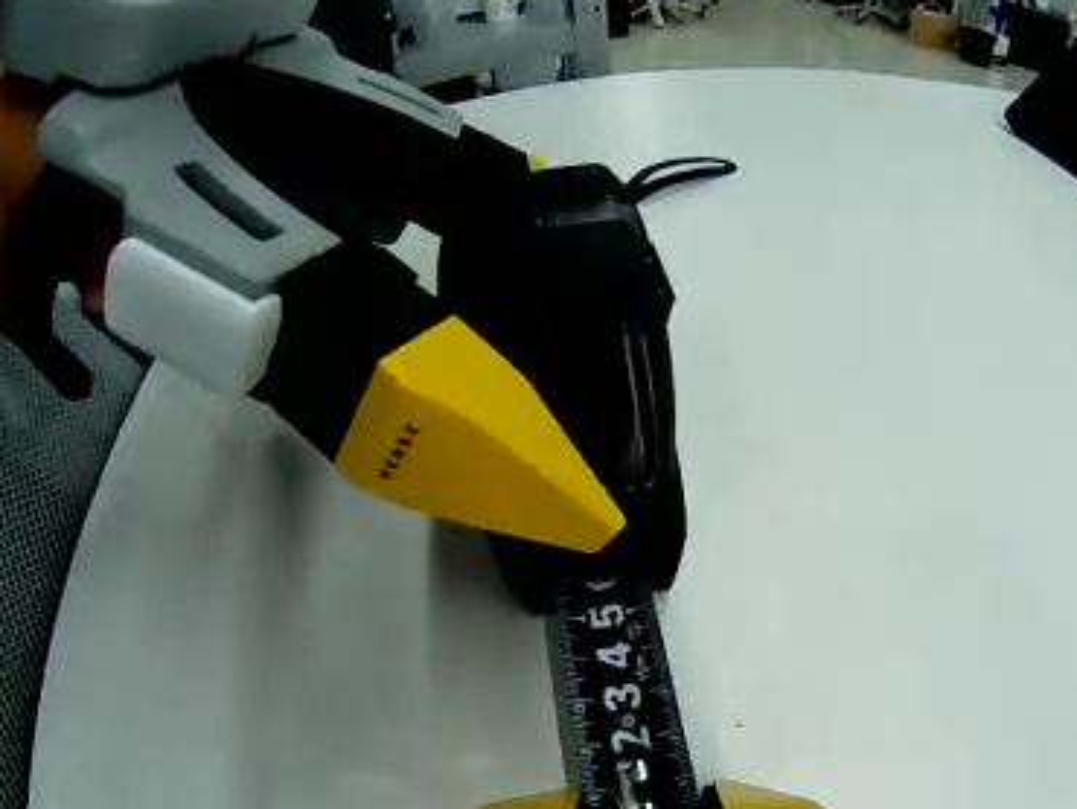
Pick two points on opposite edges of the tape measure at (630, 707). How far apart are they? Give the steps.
Physical size ~ 2.2 cm
Edges: (566, 722), (674, 697)
Size in the image = sqrt((674 - 566)**2 + (722 - 697)**2) = 111 px
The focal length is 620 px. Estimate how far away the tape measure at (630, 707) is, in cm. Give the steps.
Distance = focal length * physical size / size in the image = 620 * 2.2 / 111 = 12.3 cm
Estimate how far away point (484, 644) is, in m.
0.149
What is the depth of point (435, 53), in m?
0.721
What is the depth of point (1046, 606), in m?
0.142
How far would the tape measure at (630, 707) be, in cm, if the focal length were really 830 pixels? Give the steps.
Distance = focal length * physical size / size in the image = 830 * 2.2 / 111 = 16.5 cm
